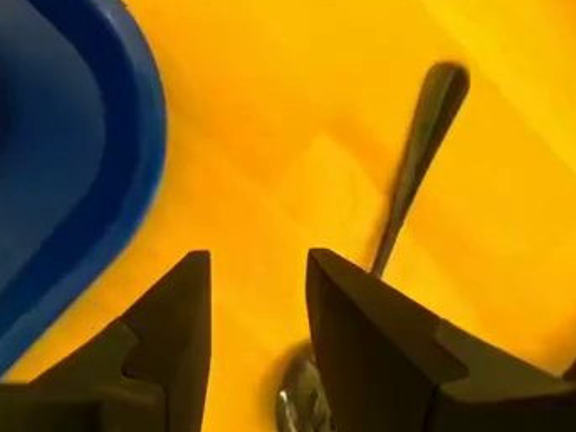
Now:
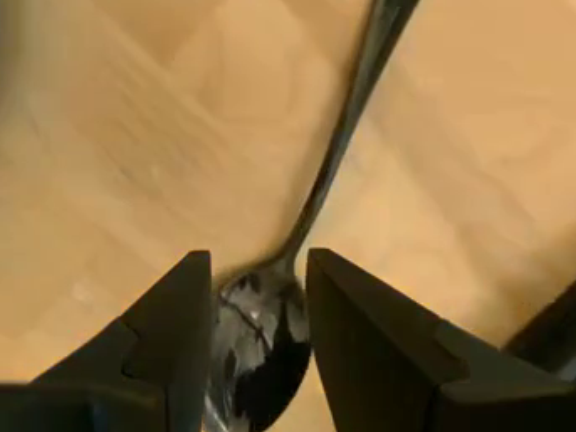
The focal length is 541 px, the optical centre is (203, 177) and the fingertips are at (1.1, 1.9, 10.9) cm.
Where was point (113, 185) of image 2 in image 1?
[230, 276]
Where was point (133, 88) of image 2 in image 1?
[245, 208]
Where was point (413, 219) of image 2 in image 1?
[445, 300]
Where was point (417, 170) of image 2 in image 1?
[445, 266]
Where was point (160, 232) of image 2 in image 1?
[261, 314]
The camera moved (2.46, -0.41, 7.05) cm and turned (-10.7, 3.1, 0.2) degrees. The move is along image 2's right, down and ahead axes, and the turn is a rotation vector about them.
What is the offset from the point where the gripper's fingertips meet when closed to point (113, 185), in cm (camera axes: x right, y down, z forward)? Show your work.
Match in image 1: (230, 276)
Lens distortion: small
With the camera's turn undone = (230, 276) rotated by (10.7, -3.1, -0.2) degrees = (201, 174)
Disparity in x = 201 − 113 = 88 px
Pixels from centre = 201 − 203 = -2 px
Depth = (focal length × move right − pixels from centre × move ahead) ÷ disparity = (541 × 2.46 − (-2) × 7.05) ÷ 88 = (1330.86 − (-14.1)) ÷ 88 = 1344.96 ÷ 88 = 15.3 cm
Right of the camera = (x − centre x) × depth ÷ focal length = (113 − 203) × 15.3 ÷ 541 = -2.5 cm
Down from the camera = (y − centre y) × depth ÷ focal length = (185 − 177) × 15.3 ÷ 541 = 0.2 cm
From the fingertips = (right, down, depth) − fingertips = (-2.5, 0.2, 15.3) − (1.1, 1.9, 10.9) = (-3.6, -1.7, 4.4) cm
Is that point where the fingertips would close? no
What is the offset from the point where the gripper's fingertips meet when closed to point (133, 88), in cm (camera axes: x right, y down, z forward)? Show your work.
Match in image 1: (245, 208)
Lens distortion: small
With the camera's turn undone = (245, 208) rotated by (10.7, -3.1, -0.2) degrees = (216, 106)
Disparity in x = 216 − 133 = 83 px
Pixels from centre = 216 − 203 = 13 px
Depth = (focal length × move right − pixels from centre × move ahead) ÷ disparity = (541 × 2.46 − 13 × 7.05) ÷ 83 = (1330.86 − 91.65) ÷ 83 = 1239.21 ÷ 83 = 14.9 cm
Right of the camera = (x − centre x) × depth ÷ focal length = (133 − 203) × 14.9 ÷ 541 = -1.9 cm
Down from the camera = (y − centre y) × depth ÷ focal length = (88 − 177) × 14.9 ÷ 541 = -2.5 cm
From the fingertips = (right, down, depth) − fingertips = (-1.9, -2.5, 14.9) − (1.1, 1.9, 10.9) = (-3.0, -4.4, 4.0) cm
Is that point where the fingertips would close? no
